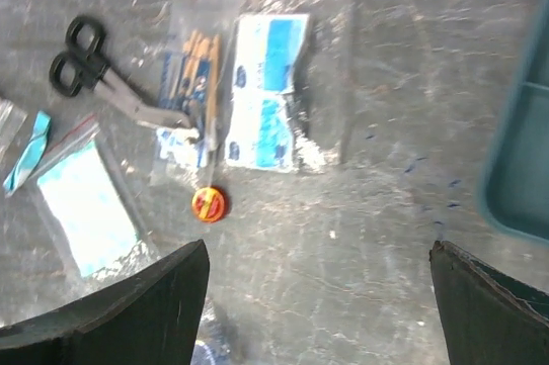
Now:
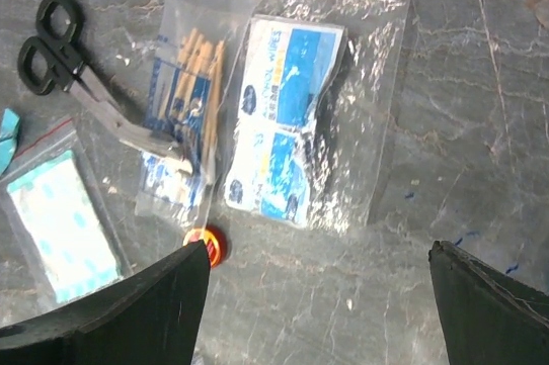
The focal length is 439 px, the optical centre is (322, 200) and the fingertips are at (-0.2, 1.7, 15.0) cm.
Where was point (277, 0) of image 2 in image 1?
[257, 1]
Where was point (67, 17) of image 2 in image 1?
[91, 34]
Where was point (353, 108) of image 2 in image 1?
[320, 74]
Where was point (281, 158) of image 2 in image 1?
[268, 117]
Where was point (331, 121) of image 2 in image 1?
[305, 85]
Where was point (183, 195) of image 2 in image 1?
[192, 158]
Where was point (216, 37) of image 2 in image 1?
[212, 34]
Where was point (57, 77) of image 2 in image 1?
[83, 80]
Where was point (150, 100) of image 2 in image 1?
[162, 86]
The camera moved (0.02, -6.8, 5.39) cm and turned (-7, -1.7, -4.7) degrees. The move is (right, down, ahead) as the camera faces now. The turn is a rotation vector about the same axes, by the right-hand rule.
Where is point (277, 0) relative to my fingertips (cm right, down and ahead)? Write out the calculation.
In image 1: (257, 1)
Lens distortion: small
With the camera's turn undone = (257, 1) rotated by (7, 1.7, 4.7) degrees = (286, -71)
Disparity in y = -71 - 0 = -71 px
Pixels from centre = -71 - 200 = -271 px
Depth = (focal length × move down - pixels from centre × move ahead) / disparity = (439 × (-6.8) - (-271) × 5.39) / (-71) = (-2985.2 - (-1460.69)) / (-71) = -1524.51 / (-71) = 21.5 cm
Right of the camera = (x - centre x) × depth / focal length = (277 - 322) × 21.5 / 439 = -2.2 cm
Down from the camera = (y - centre y) × depth / focal length = (0 - 200) × 21.5 / 439 = -9.8 cm
Offset = (right, down, depth) - fingertips = (-2.2, -9.8, 21.5) - (-0.2, 1.7, 15.0) = (-2.0, -11.5, 6.5) cm
Between the fingers? no
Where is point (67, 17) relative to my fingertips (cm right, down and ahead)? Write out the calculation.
In image 1: (91, 34)
Lens distortion: small
With the camera's turn undone = (91, 34) rotated by (7, 1.7, 4.7) degrees = (112, -47)
Disparity in y = -47 - 17 = -64 px
Pixels from centre = -47 - 200 = -247 px
Depth = (focal length × move down - pixels from centre × move ahead) / disparity = (439 × (-6.8) - (-247) × 5.39) / (-64) = (-2985.2 - (-1331.33)) / (-64) = -1653.87 / (-64) = 25.8 cm
Right of the camera ≈ -15.1 cm
Down from the camera ≈ -10.9 cm
Offset = (right, down, depth) - fingertips = (-15.1, -10.9, 25.8) - (-0.2, 1.7, 15.0) = (-14.9, -12.6, 10.8) cm
Between the fingers? no
